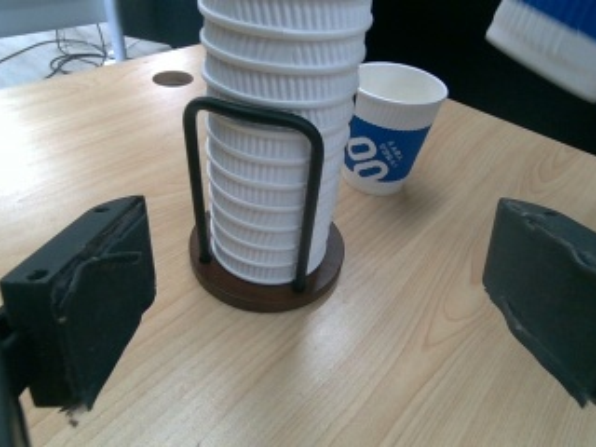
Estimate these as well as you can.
Looking at the surface at (129, 90) and the surface at (17, 317), the one further back is the surface at (129, 90).
Seen from the camera, the surface at (446, 334) lies at a depth of 10.0 inches.
The camera sees the surface at (291, 66) at a depth of 6.5 inches.
When the surface at (121, 276) and the surface at (585, 170) are compared by camera distance, the farther is the surface at (585, 170).
The surface at (151, 155) is at a depth of 14.5 inches.
